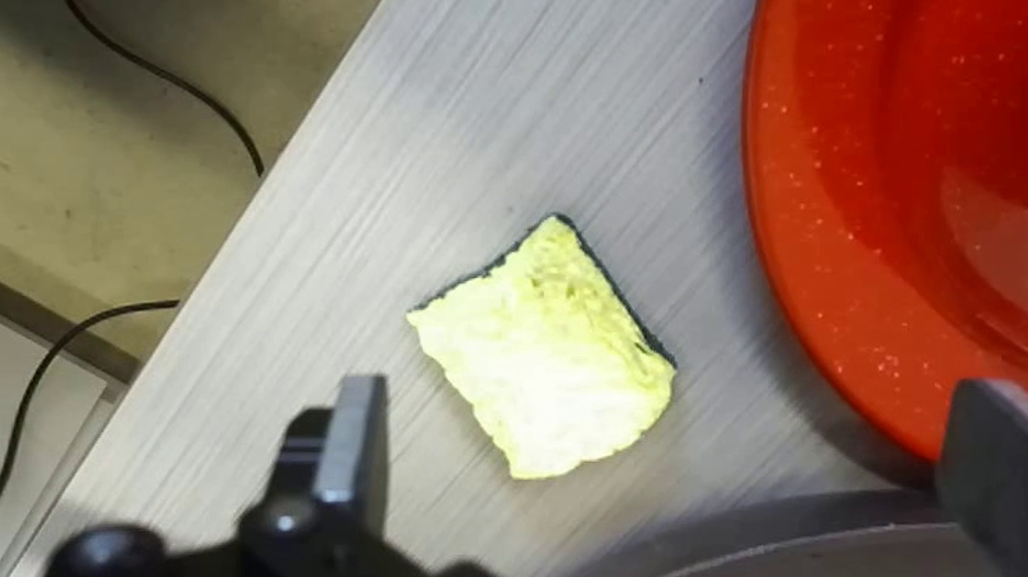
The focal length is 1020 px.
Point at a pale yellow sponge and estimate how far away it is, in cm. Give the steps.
Position in the image: (532, 335)
Edge pixels: (487, 270), (614, 450)
Size in the image = sqrt((614 - 487)^2 + (450 - 270)^2) = 220 px
Real size ≈ 6.3 cm
Distance = focal length * real size / size in the image = 1020 * 6.3 / 220 = 29.2 cm
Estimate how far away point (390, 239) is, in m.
0.28
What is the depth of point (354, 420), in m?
0.14
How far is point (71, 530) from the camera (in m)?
0.33
